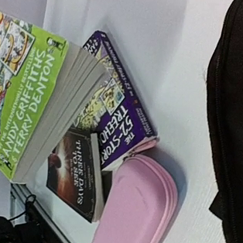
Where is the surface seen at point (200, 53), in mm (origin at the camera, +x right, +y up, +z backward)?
(93, 78, -295)

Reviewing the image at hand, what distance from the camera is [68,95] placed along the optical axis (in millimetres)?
204

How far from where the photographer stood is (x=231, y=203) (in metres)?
0.19

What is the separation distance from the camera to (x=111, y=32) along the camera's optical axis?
41.3 cm

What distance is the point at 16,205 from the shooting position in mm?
725

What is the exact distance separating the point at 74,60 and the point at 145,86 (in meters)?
0.18

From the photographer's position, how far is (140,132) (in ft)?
1.12

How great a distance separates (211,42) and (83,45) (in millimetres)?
225

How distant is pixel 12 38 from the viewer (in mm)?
221

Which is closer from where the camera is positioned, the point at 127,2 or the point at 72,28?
the point at 127,2

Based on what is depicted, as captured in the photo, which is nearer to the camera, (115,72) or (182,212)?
(182,212)

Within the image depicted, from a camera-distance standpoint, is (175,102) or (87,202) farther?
(87,202)

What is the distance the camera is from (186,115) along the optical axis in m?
0.31

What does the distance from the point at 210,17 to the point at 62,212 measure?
475 millimetres

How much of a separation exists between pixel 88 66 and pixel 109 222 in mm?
239

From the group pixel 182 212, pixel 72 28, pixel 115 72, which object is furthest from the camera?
pixel 72 28

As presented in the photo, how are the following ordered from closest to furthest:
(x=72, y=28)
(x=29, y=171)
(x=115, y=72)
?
(x=29, y=171)
(x=115, y=72)
(x=72, y=28)

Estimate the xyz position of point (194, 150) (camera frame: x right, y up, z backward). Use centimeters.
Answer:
(8.6, -3.3, -30.3)

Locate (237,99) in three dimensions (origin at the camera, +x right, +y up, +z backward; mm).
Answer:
(85, 17, -183)

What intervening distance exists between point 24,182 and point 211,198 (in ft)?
0.67

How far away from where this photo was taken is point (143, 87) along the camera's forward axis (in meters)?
0.36

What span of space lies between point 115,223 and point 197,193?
120mm

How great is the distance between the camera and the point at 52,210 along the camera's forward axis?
1.918ft
